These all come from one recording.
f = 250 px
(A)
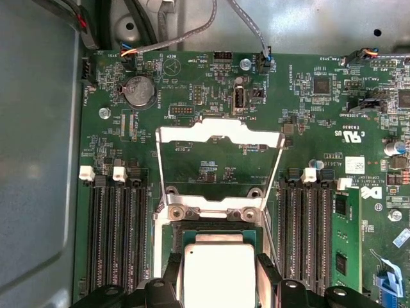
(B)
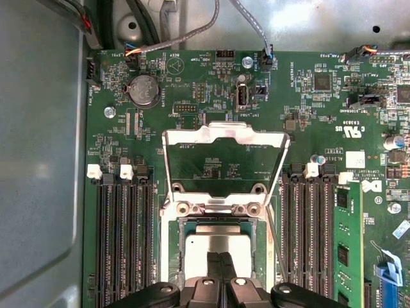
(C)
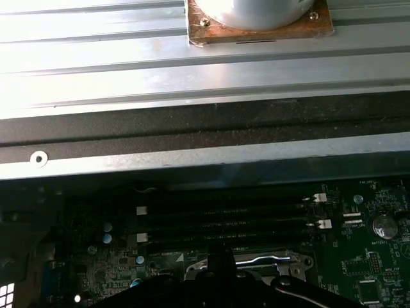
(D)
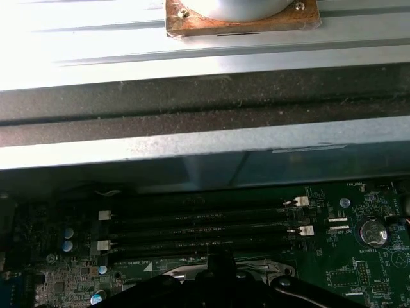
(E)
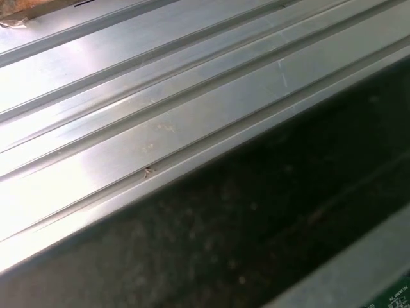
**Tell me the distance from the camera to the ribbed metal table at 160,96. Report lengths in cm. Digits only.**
19.5

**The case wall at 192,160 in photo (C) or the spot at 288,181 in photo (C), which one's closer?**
case wall at 192,160 in photo (C)

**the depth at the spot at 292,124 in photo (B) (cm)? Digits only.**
17.4

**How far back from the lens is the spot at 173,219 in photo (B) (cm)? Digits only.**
16.9

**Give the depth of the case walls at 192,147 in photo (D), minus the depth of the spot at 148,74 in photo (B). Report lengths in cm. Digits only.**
-11.9

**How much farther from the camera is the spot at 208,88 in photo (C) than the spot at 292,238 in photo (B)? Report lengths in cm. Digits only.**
9.6

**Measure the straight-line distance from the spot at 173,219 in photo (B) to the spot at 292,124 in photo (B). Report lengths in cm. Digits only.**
10.3

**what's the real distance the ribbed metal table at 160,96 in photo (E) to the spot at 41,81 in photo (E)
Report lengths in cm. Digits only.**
8.6

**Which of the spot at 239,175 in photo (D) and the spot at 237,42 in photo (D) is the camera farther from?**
spot at 237,42 in photo (D)

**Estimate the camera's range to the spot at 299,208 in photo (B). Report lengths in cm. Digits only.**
16.9

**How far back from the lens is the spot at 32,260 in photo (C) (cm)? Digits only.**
18.2

